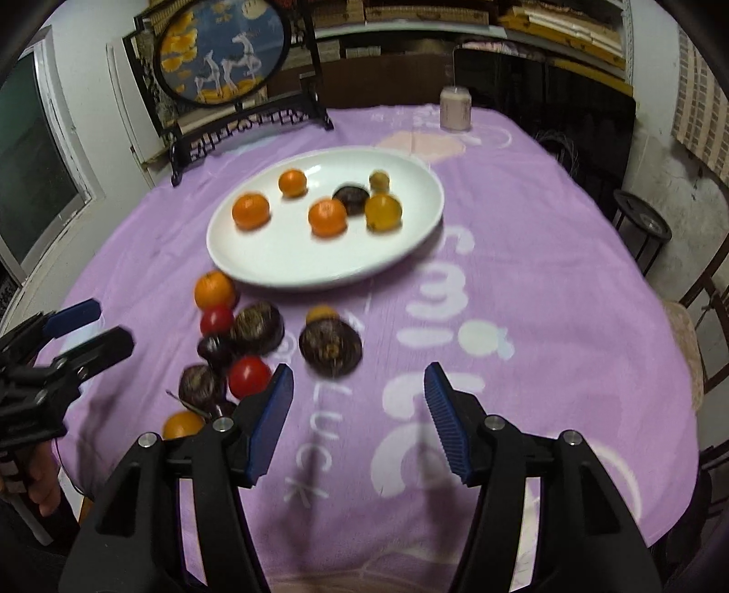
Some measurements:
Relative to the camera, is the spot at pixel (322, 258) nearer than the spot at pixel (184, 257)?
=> yes
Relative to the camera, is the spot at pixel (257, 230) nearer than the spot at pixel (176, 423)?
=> no
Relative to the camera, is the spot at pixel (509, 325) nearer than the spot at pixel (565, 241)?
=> yes
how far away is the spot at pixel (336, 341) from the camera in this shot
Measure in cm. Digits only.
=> 17
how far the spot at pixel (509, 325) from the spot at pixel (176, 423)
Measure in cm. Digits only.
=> 25
